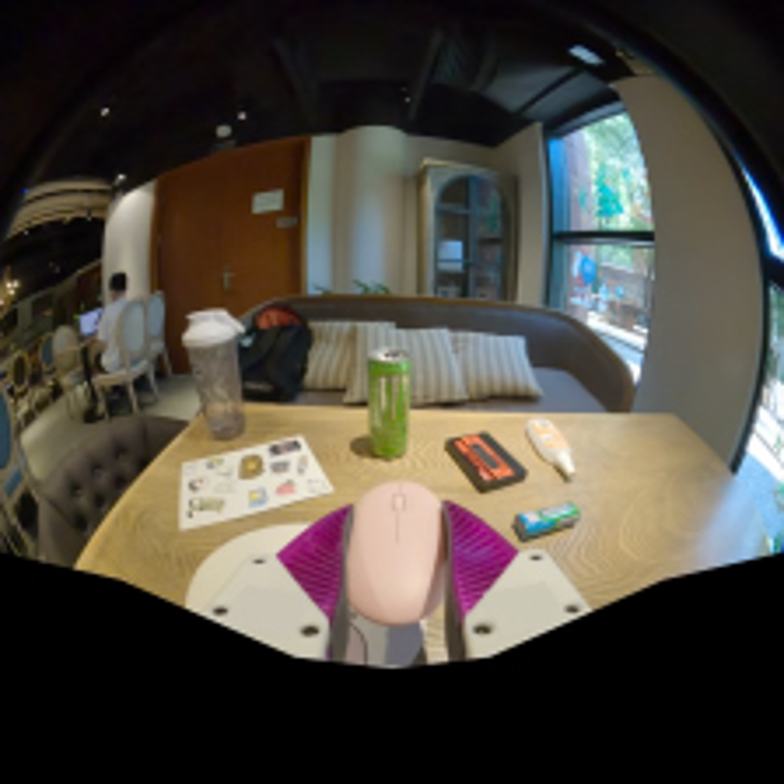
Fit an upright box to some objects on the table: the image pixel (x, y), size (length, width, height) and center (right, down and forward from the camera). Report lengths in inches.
battery pack: [526, 526]; [3.5, 1.1, 0.9]; [7.2, 6.0, 11.8] in

